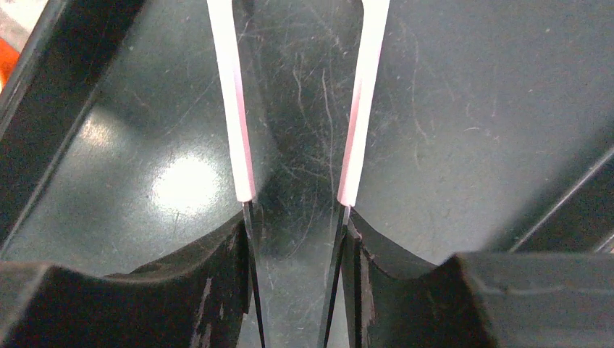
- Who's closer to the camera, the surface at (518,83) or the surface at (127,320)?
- the surface at (127,320)
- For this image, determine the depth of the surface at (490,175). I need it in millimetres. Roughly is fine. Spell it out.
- one hundred fifty-six millimetres
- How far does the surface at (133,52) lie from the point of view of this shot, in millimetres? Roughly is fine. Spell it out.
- one hundred thirty millimetres
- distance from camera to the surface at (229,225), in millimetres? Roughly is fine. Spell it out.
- one hundred fifteen millimetres
